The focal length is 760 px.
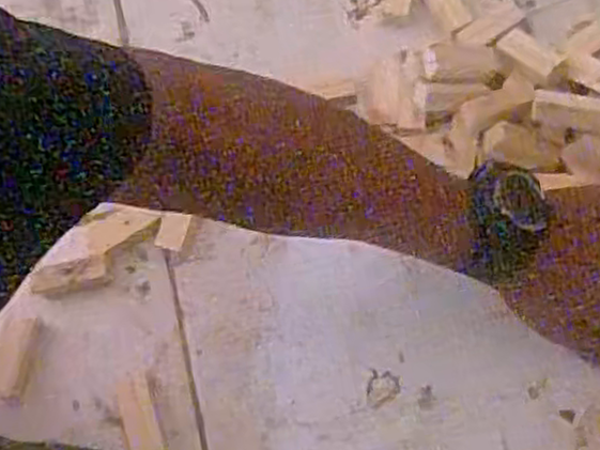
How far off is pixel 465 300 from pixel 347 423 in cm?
11.2

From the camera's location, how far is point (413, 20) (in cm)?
56.6

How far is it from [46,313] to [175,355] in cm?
9.4

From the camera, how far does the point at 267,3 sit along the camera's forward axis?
0.61 m

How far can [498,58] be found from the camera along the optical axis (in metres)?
0.53

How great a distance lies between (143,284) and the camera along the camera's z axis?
54.7 cm

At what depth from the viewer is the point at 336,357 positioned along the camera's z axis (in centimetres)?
51.7

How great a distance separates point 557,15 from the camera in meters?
0.55

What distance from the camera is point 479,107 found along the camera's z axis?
522mm

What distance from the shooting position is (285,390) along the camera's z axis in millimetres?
517

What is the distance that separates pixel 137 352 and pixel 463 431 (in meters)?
0.23

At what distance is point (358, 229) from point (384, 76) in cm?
19.1

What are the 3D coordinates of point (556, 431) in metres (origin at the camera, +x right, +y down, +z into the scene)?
(0.166, 0.133, 0.478)

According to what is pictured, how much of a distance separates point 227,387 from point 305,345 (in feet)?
0.19

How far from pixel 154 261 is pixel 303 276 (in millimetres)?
104

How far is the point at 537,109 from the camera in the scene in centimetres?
50.6

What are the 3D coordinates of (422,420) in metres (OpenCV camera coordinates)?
(0.082, 0.128, 0.496)

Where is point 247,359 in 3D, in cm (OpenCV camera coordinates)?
(-3.3, 9.1, 52.8)
